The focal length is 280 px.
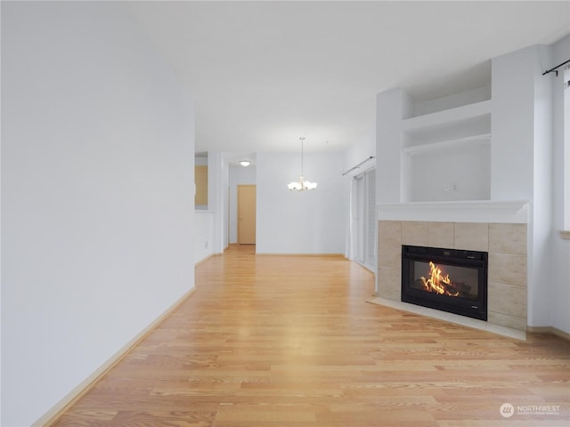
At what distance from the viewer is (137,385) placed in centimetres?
182

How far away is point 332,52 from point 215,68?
1253mm

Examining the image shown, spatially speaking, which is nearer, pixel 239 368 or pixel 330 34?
pixel 239 368

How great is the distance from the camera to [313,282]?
14.9 ft

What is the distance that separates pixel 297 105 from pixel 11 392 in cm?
402

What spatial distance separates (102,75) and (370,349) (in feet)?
9.37

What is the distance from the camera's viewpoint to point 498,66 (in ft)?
9.39

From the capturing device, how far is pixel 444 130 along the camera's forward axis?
3596mm

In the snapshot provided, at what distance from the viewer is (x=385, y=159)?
12.3 feet

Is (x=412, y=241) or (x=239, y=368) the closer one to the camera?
(x=239, y=368)

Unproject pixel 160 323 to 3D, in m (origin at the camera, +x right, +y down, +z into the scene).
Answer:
(-1.23, 1.09, 2.81)

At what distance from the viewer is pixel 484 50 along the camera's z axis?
2.76 meters

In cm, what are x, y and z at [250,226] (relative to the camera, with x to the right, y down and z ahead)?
(-124, 47, 1025)

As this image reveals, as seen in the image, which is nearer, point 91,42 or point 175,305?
point 91,42

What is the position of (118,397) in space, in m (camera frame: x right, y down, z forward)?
(-1.00, 1.11, 1.71)

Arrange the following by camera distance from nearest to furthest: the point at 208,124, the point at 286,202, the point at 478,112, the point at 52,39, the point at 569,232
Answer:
the point at 52,39
the point at 569,232
the point at 478,112
the point at 208,124
the point at 286,202

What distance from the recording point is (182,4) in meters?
2.13

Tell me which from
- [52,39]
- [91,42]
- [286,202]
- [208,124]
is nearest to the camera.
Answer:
[52,39]

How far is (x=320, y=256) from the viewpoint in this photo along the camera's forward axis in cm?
740

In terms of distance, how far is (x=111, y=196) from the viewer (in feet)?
6.66

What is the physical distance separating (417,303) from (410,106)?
8.45 ft

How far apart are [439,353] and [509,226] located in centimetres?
145

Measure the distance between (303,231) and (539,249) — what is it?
528 centimetres
